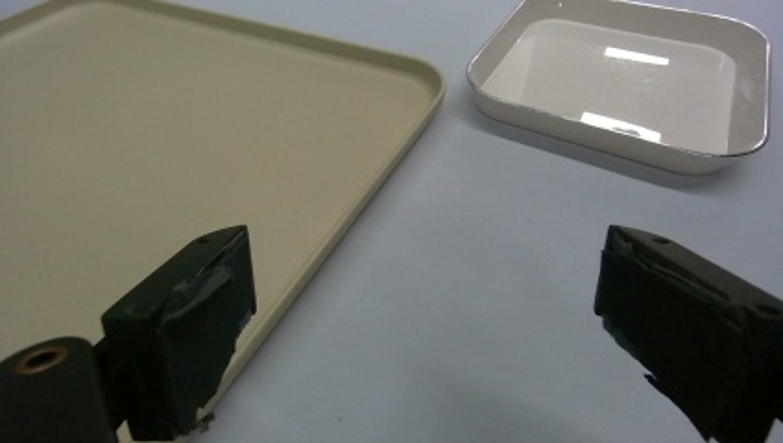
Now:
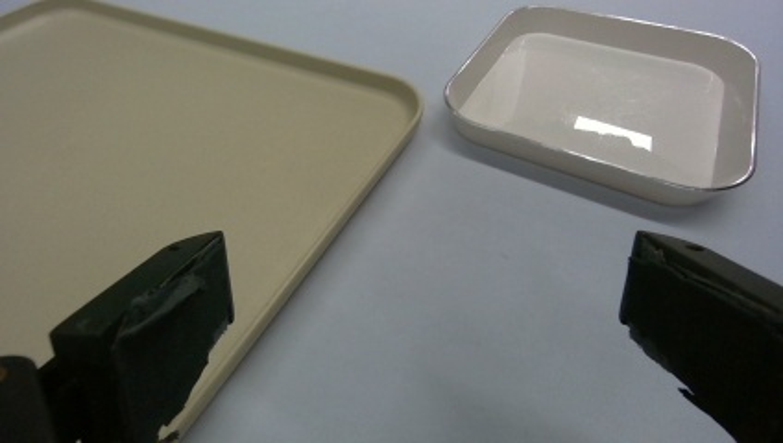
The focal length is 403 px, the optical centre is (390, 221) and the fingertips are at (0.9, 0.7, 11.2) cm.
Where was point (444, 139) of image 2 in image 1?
[466, 116]
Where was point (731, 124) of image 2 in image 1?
[744, 99]
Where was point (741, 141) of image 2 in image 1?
[755, 113]
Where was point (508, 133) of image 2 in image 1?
[530, 108]
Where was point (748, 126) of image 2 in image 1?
[761, 100]
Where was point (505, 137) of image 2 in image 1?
[526, 112]
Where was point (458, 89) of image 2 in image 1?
[480, 67]
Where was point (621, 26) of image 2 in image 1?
[633, 11]
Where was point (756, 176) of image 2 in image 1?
[771, 141]
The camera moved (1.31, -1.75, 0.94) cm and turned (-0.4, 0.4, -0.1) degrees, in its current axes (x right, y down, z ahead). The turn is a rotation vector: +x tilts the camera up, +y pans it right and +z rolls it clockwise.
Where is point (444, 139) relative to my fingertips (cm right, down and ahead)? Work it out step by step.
In image 1: (466, 116)
Lens distortion: small
Corrected for the turn = (466, 116) rotated by (0.4, -0.4, 0.1) degrees = (463, 113)
Parallax in y = 113 - 139 = -26 px
Pixels from centre = 113 - 221 = -108 px
Depth = (focal length × move down - pixels from centre × move ahead) / parallax = (403 × (-1.75) - (-108) × 0.94) / (-26) = (-705.25 - (-101.52)) / (-26) = -603.73 / (-26) = 23.2 cm
Right of the camera = (x - centre x) × depth / focal length = (444 - 390) × 23.2 / 403 = 3.1 cm
Down from the camera = (y - centre y) × depth / focal length = (139 - 221) × 23.2 / 403 = -4.7 cm
From the fingertips = (right, down, depth) - fingertips = (3.1, -4.7, 23.2) - (0.9, 0.7, 11.2) = (2.2, -5.4, 12.0) cm
Would closing now pinch that exact spot? no
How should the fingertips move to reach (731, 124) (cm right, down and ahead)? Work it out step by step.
In image 1: (744, 99)
Lens distortion: small
Corrected for the turn = (744, 99) rotated by (0.4, -0.4, 0.1) degrees = (740, 97)
Parallax in y = 97 - 124 = -27 px
Pixels from centre = 97 - 221 = -124 px
Depth = (focal length × move down - pixels from centre × move ahead) / parallax = (403 × (-1.75) - (-124) × 0.94) / (-27) = (-705.25 - (-116.56)) / (-27) = -588.69 / (-27) = 21.8 cm
Right of the camera ≈ 18.6 cm
Down from the camera ≈ -5.3 cm
From the fingertips = (right, down, depth) - fingertips = (18.6, -5.3, 21.8) - (0.9, 0.7, 11.2) = (17.7, -6.0, 10.6) cm
Would closing now pinch that exact spot? no
